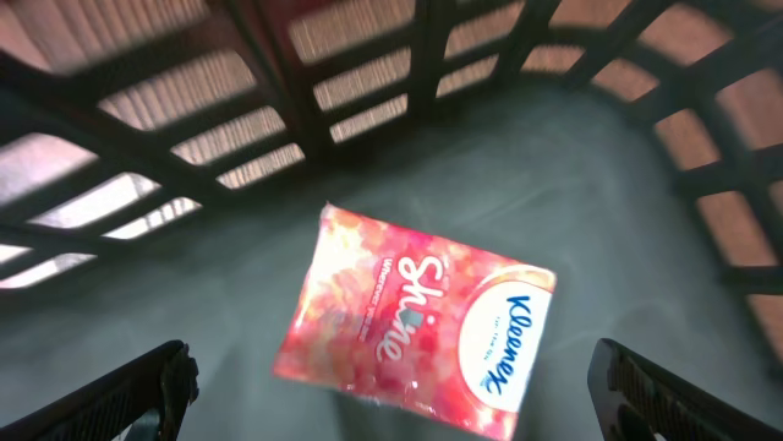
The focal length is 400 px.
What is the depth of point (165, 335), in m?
0.139
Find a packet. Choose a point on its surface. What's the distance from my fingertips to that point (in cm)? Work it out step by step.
Where the fingertips would meet: at (388, 362), depth ≈ 9.5 cm
Packet: at (417, 328), depth ≈ 11.1 cm
Forward = object depth - fingertip depth = 11.1 - 9.5 = 1.6 cm
Right of the fingertips ≈ 0.8 cm
Down from the fingertips ≈ -0.4 cm
Distance = sqrt(forward^2 + right^2 + down^2) = sqrt(1.6^2 + 0.8^2 + (-0.4)^2) = 1.8 cm
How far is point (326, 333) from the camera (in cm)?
11.0
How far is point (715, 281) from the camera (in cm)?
13.9
